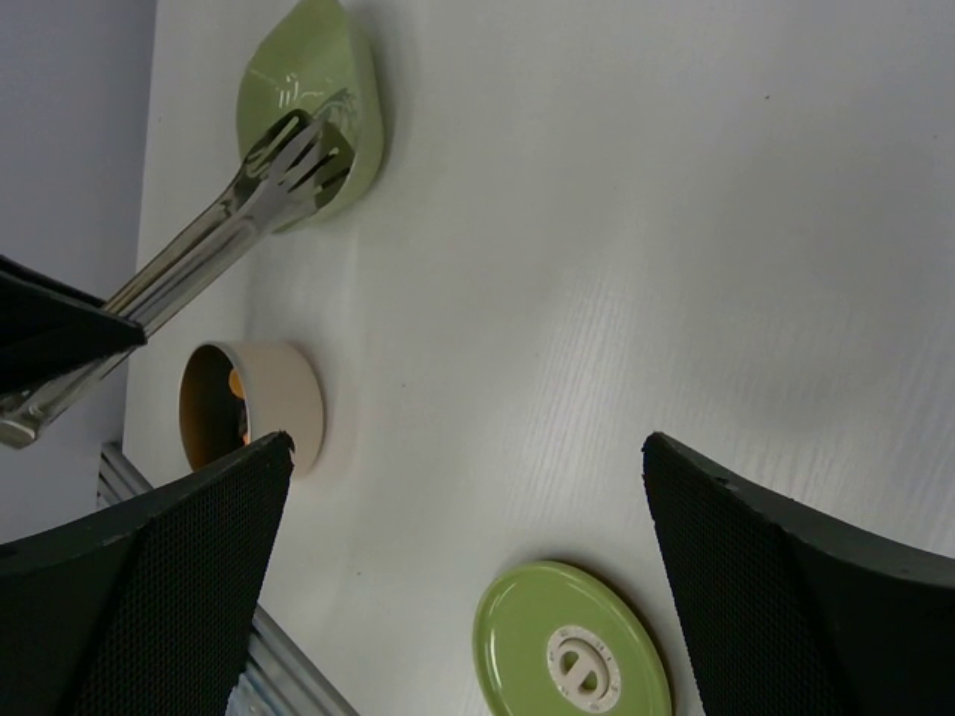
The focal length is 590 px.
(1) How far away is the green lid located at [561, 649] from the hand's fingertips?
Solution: 20.1 centimeters
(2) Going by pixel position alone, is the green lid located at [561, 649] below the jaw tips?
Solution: yes
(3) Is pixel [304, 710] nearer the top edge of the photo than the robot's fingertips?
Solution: no
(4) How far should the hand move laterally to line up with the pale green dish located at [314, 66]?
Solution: left: 11.7 centimeters
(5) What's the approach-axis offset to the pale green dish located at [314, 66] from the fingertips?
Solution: 36.7 centimeters
